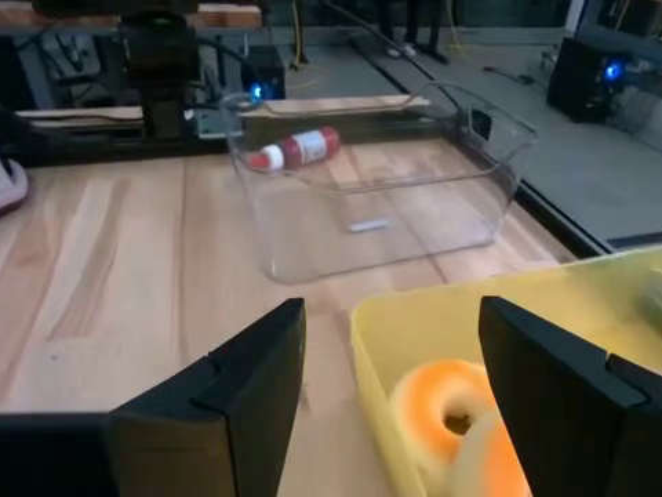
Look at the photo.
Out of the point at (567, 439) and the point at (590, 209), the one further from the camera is the point at (590, 209).
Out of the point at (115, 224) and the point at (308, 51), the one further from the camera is the point at (308, 51).
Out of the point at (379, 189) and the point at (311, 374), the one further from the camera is the point at (379, 189).
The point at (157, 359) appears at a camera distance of 12.1 inches.
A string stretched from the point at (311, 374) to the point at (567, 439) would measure 9.4 inches.
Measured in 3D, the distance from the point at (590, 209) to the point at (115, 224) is 87.0 inches.
